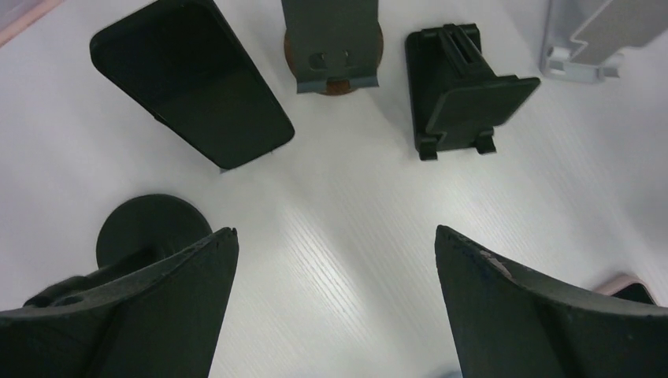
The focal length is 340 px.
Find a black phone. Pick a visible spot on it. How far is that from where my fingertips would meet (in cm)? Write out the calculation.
Where the fingertips would meet: pixel (334, 232), depth: about 14.9 cm
Black phone: pixel (170, 54), depth: about 19.5 cm
Ahead = object depth - fingertip depth = 19.5 - 14.9 = 4.6 cm
Right of the fingertips: about -9.5 cm
Down from the fingertips: about -9.7 cm
Distance = sqrt(ahead^2 + right^2 + down^2) = sqrt(4.6^2 + (-9.5)^2 + (-9.7)^2) = 14.3 cm
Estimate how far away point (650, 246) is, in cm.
33.6
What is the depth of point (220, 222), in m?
0.33
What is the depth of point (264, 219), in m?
0.33
